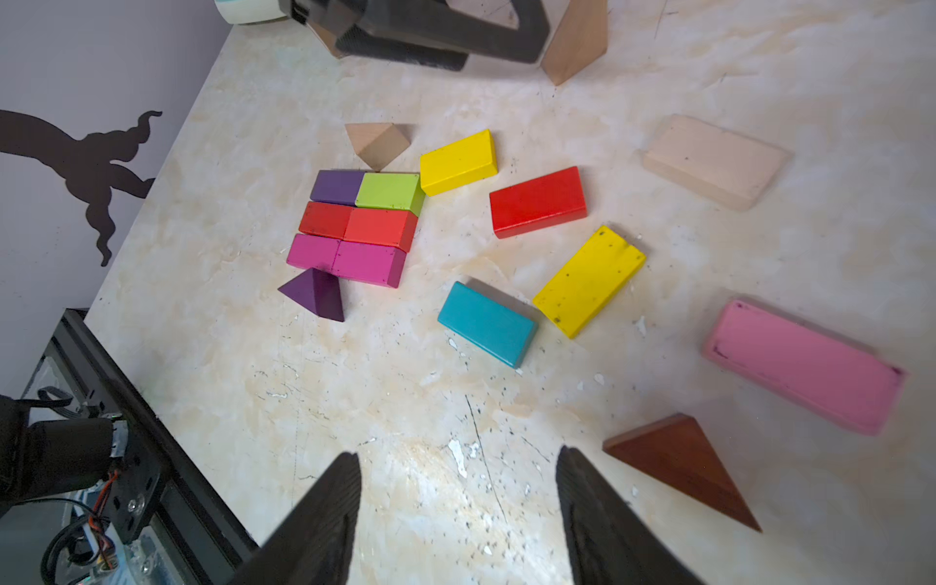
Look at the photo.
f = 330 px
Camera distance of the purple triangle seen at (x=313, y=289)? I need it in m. 0.262 m or so.
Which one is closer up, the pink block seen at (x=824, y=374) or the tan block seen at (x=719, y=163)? The pink block is closer.
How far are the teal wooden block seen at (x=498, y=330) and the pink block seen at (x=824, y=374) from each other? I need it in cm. They're about 14.9 cm apart.
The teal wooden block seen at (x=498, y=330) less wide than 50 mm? yes
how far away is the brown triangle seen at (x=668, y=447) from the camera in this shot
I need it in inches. Around 5.8 in.
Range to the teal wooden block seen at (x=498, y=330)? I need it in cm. Its depth is about 20.6 cm.
